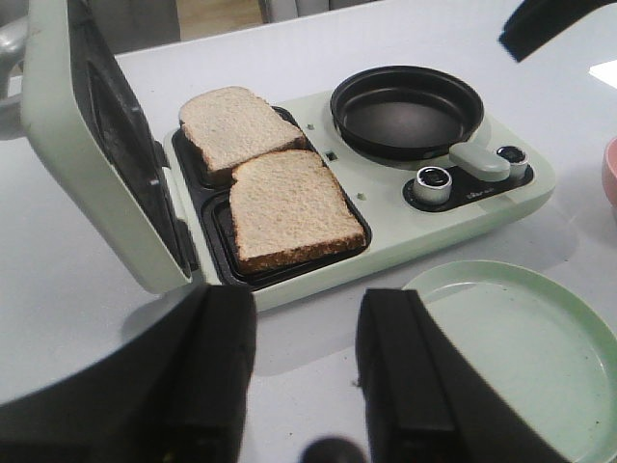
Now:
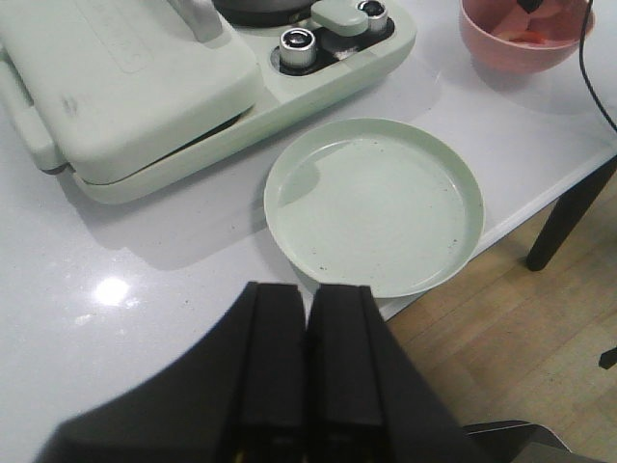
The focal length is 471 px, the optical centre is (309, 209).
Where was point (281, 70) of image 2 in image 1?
[412, 204]
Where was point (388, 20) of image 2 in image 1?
[527, 167]
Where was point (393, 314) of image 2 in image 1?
out of view
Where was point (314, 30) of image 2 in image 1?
[449, 169]
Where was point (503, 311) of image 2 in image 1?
out of view
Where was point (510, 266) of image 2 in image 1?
out of view
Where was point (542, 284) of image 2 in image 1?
out of view
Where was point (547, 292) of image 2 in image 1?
out of view
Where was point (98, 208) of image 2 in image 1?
hidden
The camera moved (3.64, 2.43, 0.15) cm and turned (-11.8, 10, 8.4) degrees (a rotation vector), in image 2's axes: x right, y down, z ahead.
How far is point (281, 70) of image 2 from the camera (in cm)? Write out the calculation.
In image 1: (412, 204)
Lens distortion: small
Without the rotation = (412, 204) rotated by (11.8, -10, -8.4) degrees = (321, 97)
Shift in x = 321 - 281 = 40 px
Pixels from centre = 321 - 309 = 12 px
Depth = (focal length · move right - pixels from centre · move ahead) / shift = (471 · 3.64 - 12 · 0.15) / 40 = (1714.44 - 1.8) / 40 = 1712.64 / 40 = 42.8 cm
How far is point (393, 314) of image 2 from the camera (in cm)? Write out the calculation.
In image 1: out of view, so can't triangulate
Depth by eye ≈ 36.7 cm
